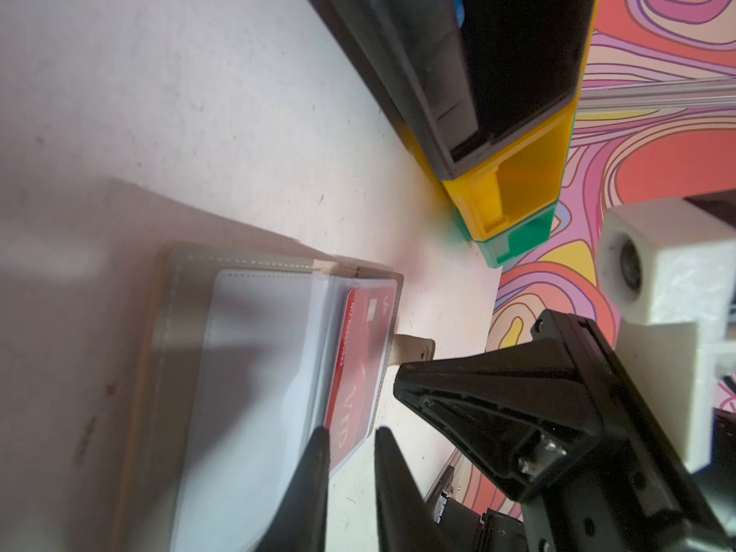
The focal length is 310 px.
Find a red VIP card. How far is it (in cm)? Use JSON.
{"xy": [366, 313], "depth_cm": 15.2}
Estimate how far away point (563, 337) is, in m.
0.153
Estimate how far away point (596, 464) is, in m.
0.127
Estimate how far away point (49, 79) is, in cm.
5.4
